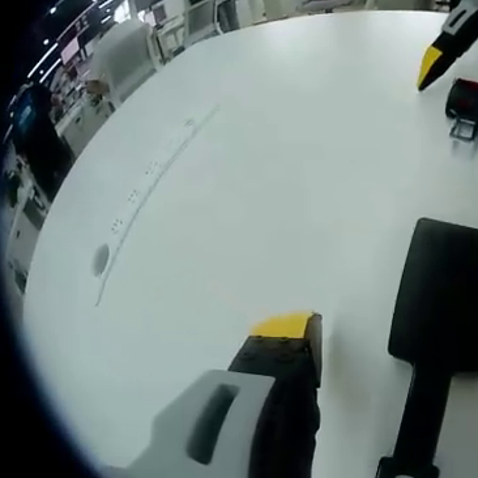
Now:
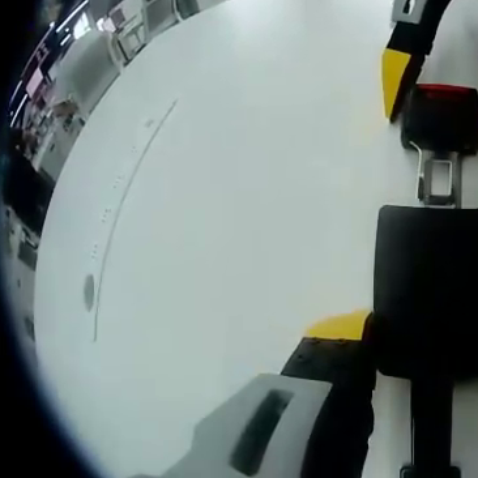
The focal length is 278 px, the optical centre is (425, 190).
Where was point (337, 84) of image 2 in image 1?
[371, 113]
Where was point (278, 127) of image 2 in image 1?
[315, 143]
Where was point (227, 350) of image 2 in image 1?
[236, 331]
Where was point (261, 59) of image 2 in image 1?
[302, 81]
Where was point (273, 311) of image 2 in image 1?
[289, 301]
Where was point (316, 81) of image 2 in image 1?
[352, 109]
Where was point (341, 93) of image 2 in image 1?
[374, 122]
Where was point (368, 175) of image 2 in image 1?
[393, 195]
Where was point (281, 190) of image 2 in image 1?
[312, 197]
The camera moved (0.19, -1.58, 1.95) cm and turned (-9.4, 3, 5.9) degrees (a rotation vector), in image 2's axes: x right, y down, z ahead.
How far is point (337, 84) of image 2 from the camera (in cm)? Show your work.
Match in image 1: (371, 113)
Lens distortion: too large to triangulate
Estimated depth ≈ 21.5 cm
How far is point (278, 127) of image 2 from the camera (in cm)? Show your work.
Match in image 1: (315, 143)
Lens distortion: too large to triangulate
Estimated depth ≈ 18.9 cm
